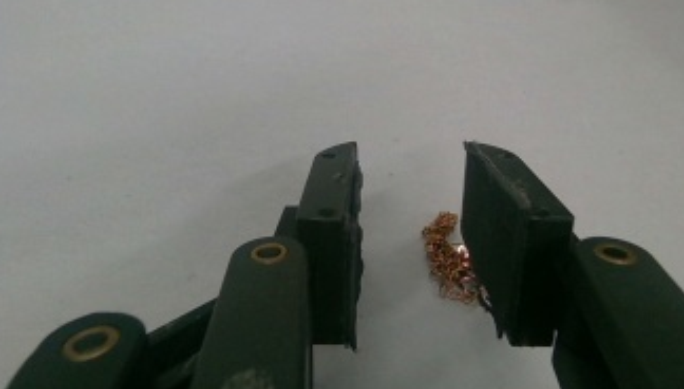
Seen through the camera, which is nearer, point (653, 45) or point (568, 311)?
point (568, 311)

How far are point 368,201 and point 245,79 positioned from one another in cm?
5.5

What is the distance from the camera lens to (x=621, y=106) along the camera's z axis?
5.98 inches

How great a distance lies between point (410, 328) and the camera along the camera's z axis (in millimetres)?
110

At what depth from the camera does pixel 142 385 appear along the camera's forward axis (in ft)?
0.18

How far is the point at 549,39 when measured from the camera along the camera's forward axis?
0.540 ft

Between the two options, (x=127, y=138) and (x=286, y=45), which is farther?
(x=286, y=45)

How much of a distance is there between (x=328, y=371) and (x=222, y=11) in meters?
0.12

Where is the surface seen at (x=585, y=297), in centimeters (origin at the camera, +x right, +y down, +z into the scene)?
(3.4, 1.4, 6.3)

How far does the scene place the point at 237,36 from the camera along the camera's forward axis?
149 mm

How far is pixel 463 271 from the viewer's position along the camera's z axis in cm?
11.3

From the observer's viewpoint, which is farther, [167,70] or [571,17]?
[571,17]

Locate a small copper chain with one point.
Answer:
[444,258]

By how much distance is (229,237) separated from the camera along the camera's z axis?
117mm

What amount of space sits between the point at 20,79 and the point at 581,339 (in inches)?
6.07

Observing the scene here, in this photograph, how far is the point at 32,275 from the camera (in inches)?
4.27

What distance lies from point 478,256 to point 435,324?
0.088 ft

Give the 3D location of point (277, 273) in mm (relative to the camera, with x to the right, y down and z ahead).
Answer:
(-9, 11, 65)
